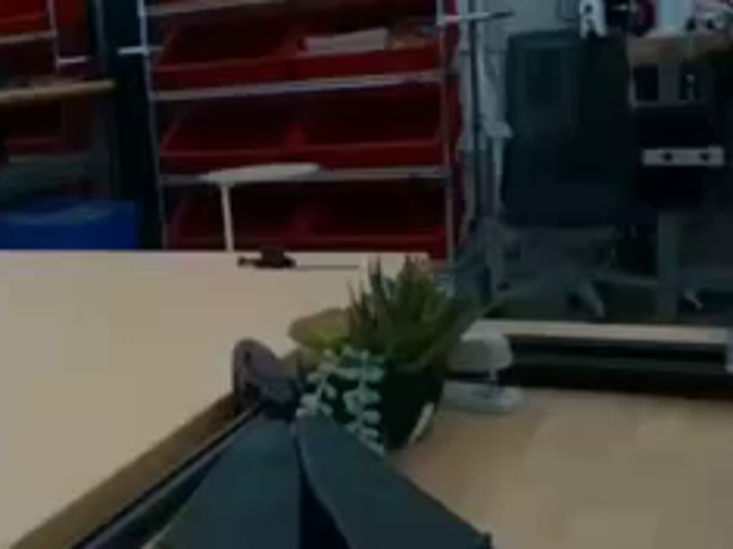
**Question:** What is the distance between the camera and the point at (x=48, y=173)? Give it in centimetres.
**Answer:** 381 cm

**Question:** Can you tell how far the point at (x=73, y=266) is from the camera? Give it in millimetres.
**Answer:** 1295 mm

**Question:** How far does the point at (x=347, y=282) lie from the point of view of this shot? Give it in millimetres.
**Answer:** 1118 mm

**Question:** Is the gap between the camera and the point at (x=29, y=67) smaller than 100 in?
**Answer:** no

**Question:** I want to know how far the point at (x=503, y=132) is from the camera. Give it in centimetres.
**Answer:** 368 cm

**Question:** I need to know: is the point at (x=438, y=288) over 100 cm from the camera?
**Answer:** no

